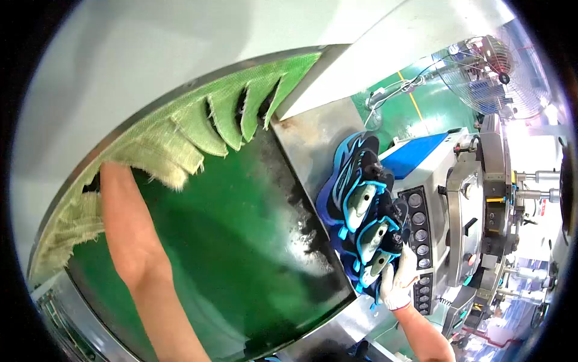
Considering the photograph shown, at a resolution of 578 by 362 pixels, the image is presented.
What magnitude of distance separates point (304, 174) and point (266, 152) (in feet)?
0.312

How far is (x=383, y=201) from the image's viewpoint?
366mm

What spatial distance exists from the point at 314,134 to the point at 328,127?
4.1 centimetres

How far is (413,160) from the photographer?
2.347ft

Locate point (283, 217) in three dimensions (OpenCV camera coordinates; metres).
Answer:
(-0.021, 0.062, 0.411)

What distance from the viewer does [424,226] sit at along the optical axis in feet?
1.911

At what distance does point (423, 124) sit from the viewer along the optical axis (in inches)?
64.88

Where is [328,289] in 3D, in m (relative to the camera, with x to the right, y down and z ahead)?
(0.099, 0.281, 0.459)

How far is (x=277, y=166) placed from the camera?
0.399 metres

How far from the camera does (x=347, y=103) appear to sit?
0.441 m

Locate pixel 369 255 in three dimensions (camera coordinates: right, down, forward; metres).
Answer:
(0.155, 0.135, 0.336)

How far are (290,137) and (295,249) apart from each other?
256 millimetres

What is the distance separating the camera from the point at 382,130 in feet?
4.501

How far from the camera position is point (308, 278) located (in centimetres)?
43.7

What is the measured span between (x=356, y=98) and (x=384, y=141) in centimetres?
42.7

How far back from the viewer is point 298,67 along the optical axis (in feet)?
0.573
